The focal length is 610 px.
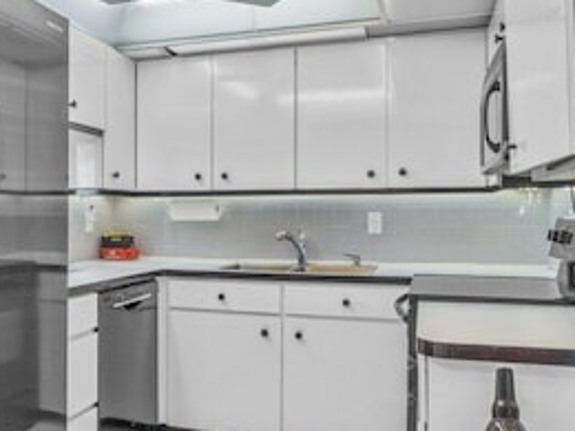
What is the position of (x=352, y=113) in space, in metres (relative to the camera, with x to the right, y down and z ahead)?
(0.34, -0.57, 3.45)

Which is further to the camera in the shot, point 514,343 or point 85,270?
point 85,270

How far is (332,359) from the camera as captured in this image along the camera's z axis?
10.1 feet

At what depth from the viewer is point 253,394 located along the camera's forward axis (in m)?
3.16

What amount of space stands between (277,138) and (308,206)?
49 cm

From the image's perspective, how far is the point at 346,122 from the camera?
345cm

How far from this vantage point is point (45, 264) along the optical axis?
1.75 m

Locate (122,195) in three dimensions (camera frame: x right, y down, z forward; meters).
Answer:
(-1.09, -0.13, 3.85)

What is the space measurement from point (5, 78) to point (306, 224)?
2.37 m

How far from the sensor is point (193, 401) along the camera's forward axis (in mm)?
3215

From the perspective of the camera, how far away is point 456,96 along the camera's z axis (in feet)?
11.0

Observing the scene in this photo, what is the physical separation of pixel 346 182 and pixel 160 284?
1.17 m

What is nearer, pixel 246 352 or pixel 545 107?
pixel 545 107

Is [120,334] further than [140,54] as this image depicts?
No

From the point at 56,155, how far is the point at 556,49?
139cm

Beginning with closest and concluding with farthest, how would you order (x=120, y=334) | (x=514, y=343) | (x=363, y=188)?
(x=514, y=343) → (x=120, y=334) → (x=363, y=188)

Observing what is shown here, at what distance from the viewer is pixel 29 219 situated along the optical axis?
1680 mm

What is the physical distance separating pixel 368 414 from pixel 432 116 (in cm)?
159

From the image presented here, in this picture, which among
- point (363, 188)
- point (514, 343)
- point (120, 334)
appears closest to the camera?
point (514, 343)

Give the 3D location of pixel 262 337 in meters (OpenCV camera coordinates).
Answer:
(-0.15, 0.63, 3.15)

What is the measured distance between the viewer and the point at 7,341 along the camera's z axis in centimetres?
159

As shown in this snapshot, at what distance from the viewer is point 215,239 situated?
12.7 feet

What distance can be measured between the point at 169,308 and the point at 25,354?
5.19ft
